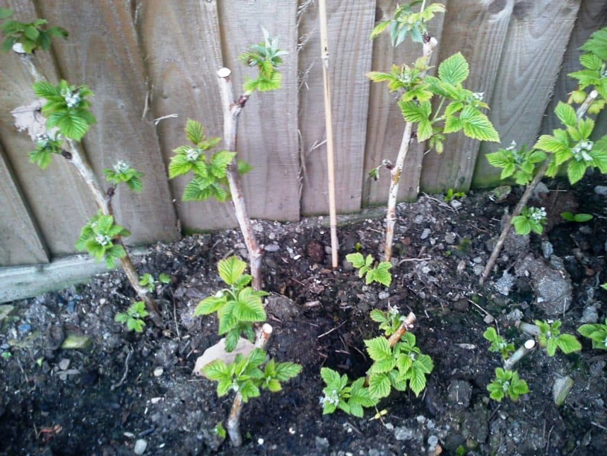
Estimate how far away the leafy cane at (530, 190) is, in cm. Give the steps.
Opposite edges: (594, 90), (479, 281)
Real size ~ 33.3 cm
Size in the image = sqrt((594 - 479)**2 + (281 - 90)**2) = 223 px
Focal length ~ 510 px
Depth = focal length * real size / size in the image = 510 * 33.3 / 223 = 76.2 cm
